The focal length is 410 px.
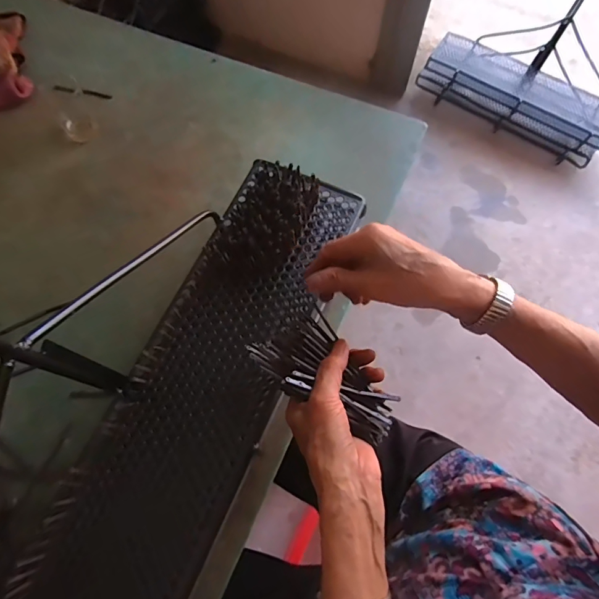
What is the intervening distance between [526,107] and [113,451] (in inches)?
59.20

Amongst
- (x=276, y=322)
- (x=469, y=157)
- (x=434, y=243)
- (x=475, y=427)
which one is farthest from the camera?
(x=469, y=157)

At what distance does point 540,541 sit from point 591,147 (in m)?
1.366

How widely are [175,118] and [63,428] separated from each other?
468mm

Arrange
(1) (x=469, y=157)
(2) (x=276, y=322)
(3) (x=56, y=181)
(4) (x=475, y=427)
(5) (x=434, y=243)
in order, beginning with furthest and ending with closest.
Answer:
1. (1) (x=469, y=157)
2. (5) (x=434, y=243)
3. (4) (x=475, y=427)
4. (3) (x=56, y=181)
5. (2) (x=276, y=322)

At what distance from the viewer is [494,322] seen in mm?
341

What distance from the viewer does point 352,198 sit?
19.23 inches

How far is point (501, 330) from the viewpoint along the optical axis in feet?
1.143

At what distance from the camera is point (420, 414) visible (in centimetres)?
107.4

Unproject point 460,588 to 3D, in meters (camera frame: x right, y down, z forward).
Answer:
(0.136, 0.245, 0.349)

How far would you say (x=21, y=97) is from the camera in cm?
64.1

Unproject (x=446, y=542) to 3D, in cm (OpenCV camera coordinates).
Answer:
(14.2, 23.5, 39.9)

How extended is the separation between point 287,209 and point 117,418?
0.881 feet

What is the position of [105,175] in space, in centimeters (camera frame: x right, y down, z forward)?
(-28.4, -18.3, 60.6)

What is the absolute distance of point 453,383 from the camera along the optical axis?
1.102 m

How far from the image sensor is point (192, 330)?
42.9 cm

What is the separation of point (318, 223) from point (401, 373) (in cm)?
73.5

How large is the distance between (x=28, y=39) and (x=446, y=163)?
118.8cm

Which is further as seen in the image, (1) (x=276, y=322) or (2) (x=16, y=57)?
(2) (x=16, y=57)

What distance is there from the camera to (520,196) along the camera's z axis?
137.0 centimetres

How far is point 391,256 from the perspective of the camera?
335mm

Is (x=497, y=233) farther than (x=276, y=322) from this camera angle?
Yes

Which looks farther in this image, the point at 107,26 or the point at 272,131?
the point at 107,26
